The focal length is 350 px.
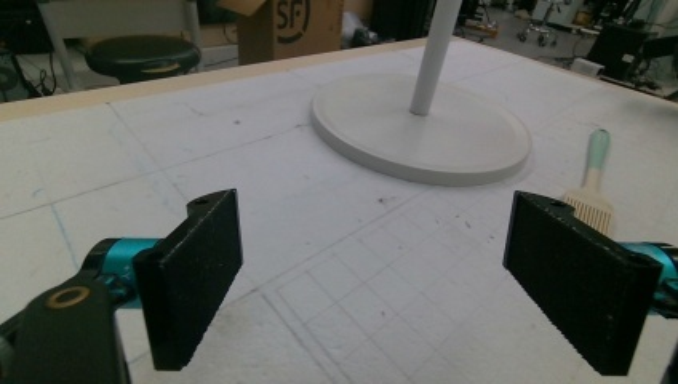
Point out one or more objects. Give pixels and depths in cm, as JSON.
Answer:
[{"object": "brush", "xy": [594, 188], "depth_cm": 27.6}]

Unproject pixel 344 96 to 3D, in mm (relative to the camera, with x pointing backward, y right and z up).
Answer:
(-350, 5, 96)

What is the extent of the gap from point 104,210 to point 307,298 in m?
0.136

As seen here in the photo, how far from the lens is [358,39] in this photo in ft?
8.579

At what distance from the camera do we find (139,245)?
78 mm

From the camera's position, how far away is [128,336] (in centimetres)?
14.5

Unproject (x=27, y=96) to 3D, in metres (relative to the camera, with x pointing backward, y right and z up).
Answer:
(-1.274, -1.151, 0.353)

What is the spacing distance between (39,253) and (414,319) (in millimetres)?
195

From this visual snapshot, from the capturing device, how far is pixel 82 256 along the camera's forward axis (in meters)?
0.179

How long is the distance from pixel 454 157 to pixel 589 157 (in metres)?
0.143

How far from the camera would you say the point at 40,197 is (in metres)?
0.211

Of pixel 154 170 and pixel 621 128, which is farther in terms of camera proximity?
pixel 621 128

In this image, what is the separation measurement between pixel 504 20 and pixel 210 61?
13.927ft

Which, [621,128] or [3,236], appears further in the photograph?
[621,128]

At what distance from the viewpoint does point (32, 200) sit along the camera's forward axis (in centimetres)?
20.7

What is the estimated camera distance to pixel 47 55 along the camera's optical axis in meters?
2.027

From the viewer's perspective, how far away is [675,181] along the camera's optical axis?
30.3 centimetres

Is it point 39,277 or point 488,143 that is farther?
point 488,143
